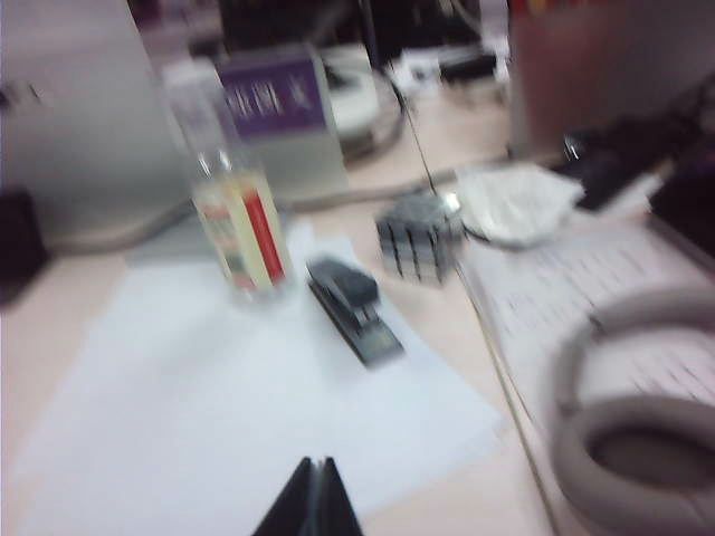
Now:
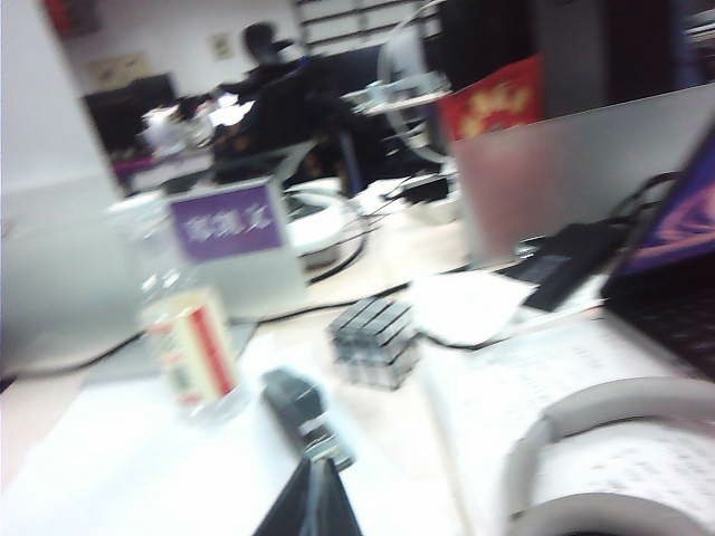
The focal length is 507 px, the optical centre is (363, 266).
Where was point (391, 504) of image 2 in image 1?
[442, 391]
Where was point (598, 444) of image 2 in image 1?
[640, 348]
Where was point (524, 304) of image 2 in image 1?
[571, 203]
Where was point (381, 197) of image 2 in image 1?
[415, 72]
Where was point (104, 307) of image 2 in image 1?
[141, 185]
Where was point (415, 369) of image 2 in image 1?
[461, 266]
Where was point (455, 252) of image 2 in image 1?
[495, 141]
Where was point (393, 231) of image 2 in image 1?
[429, 113]
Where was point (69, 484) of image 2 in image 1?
[135, 356]
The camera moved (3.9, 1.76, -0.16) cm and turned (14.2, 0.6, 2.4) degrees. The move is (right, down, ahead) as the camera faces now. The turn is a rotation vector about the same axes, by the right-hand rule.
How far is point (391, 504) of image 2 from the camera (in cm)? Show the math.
Same point in image 1: (442, 391)
Lens distortion: small
Corrected for the turn = (442, 391) rotated by (-14.2, -0.6, -2.4) degrees = (453, 532)
Shift in x = 453 − 391 = 62 px
Pixels from centre = 453 − 363 = 90 px
Depth = (focal length × move right − pixels from centre × move ahead) / shift = (507 × 3.9 − 90 × (-0.16)) / 62 = (1977.3 − (-14.4)) / 62 = 1991.7 / 62 = 32.1 cm
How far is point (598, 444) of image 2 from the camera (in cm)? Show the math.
Same point in image 1: (640, 348)
Lens distortion: small
Corrected for the turn = (640, 348) rotated by (-14.2, -0.6, -2.4) degrees = (659, 471)
Shift in x = 659 − 598 = 61 px
Pixels from centre = 659 − 363 = 296 px
Depth = (focal length × move right − pixels from centre × move ahead) / shift = (507 × 3.9 − 296 × (-0.16)) / 61 = (1977.3 − (-47.36)) / 61 = 2024.66 / 61 = 33.2 cm
